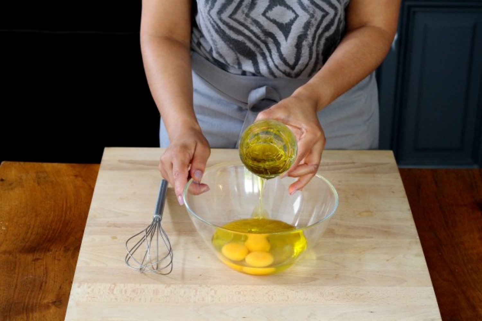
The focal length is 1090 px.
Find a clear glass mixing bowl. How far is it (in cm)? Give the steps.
Position in the image: (252, 227)
Edges: (187, 210), (327, 224)
Size in the image = √((327 - 187)² + (224 - 210)²) = 141 px
Actual size ≈ 21.2 cm
Depth = focal length · actual size / size in the image = 1090 · 21.2 / 141 = 163.9 cm
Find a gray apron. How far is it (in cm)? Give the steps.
Position in the image: (263, 92)
Edges: (161, 119), (377, 117)
Size in the image = √((377 - 161)² + (119 - 117)²) = 216 px
Actual size ≈ 40.2 cm
Depth = focal length · actual size / size in the image = 1090 · 40.2 / 216 = 202.9 cm
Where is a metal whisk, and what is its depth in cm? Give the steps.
Position in the image: (151, 242)
Edges: (145, 270), (165, 180)
Size in the image = √((165 - 145)² + (270 - 180)²) = 92 px
Actual size ≈ 13.7 cm
Depth = focal length · actual size / size in the image = 1090 · 13.7 / 92 = 162.3 cm
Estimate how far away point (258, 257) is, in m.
1.519
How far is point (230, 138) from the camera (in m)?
2.031
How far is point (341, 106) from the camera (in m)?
2.032
